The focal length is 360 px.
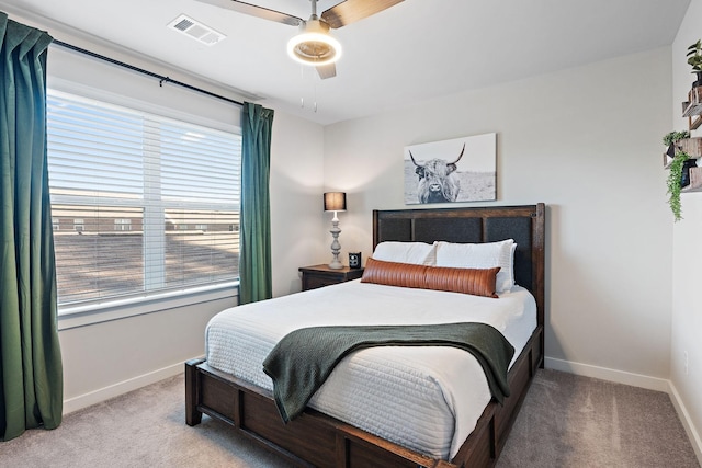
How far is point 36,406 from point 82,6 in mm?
2429

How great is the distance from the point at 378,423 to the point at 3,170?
244cm

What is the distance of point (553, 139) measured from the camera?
10.0ft

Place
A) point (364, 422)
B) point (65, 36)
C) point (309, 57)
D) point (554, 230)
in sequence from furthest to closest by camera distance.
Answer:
point (554, 230) → point (65, 36) → point (309, 57) → point (364, 422)

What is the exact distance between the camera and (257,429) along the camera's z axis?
1946 millimetres

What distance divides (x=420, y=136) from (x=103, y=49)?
2.79 meters

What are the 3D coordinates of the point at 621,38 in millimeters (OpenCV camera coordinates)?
(1877, -1355, 2506)

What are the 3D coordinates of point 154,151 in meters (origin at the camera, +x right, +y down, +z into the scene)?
(-1.60, -0.67, 2.94)

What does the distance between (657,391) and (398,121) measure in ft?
10.6

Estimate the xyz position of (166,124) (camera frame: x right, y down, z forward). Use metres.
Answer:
(-1.55, -0.92, 3.03)

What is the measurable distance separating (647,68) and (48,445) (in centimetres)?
468

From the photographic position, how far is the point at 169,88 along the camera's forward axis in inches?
118

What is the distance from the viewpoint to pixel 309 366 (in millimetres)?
1665

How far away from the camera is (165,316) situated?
3.01 metres

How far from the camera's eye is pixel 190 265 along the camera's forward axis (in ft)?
10.6

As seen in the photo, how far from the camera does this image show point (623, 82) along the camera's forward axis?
2.77 meters

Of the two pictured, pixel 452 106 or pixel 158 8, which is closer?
pixel 158 8

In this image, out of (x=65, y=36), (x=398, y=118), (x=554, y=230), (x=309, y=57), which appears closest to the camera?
(x=309, y=57)

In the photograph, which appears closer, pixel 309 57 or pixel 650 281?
pixel 309 57

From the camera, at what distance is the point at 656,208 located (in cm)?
267

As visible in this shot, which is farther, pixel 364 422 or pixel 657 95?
pixel 657 95

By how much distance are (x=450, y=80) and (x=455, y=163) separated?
761 millimetres

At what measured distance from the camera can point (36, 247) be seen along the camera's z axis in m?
2.18
